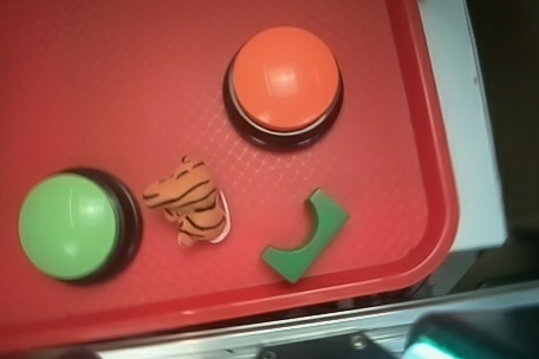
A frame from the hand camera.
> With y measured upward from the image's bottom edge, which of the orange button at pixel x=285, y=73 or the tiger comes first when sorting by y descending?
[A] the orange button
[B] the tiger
A
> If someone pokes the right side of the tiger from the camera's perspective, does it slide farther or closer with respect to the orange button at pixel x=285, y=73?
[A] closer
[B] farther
B
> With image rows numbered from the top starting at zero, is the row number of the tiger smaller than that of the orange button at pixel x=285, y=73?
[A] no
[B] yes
A
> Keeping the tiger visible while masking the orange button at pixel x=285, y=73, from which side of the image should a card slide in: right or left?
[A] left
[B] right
B
